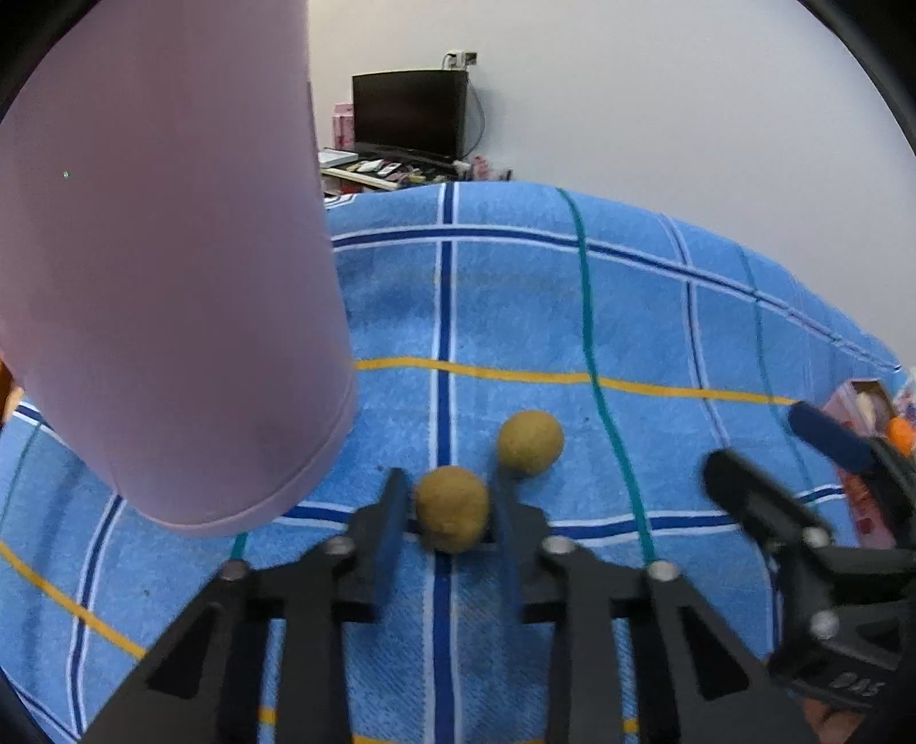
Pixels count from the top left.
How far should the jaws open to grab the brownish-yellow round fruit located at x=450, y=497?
Approx. 2.3 cm.

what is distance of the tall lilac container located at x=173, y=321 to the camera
Approx. 5.6 cm.

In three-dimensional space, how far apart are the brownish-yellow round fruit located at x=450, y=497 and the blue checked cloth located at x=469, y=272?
Approx. 11.7 cm.

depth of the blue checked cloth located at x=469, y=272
Approx. 17.4 cm.

